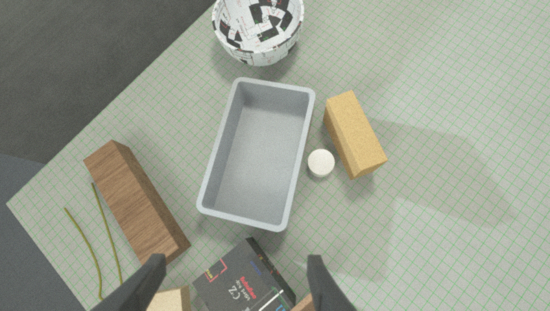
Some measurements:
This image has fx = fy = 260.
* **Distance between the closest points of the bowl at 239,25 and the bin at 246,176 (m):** 0.035 m
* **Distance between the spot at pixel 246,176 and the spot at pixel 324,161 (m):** 0.133 m
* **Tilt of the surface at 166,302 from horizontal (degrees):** 0 degrees
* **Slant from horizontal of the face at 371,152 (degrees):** 0 degrees
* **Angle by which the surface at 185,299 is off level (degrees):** 90 degrees
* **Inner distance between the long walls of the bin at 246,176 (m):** 0.119 m
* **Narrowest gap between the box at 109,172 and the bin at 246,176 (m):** 0.058 m
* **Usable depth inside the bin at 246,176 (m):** 0.059 m
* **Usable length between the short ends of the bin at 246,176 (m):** 0.207 m
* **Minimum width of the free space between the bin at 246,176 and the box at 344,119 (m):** 0.018 m
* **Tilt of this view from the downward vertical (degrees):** 16 degrees
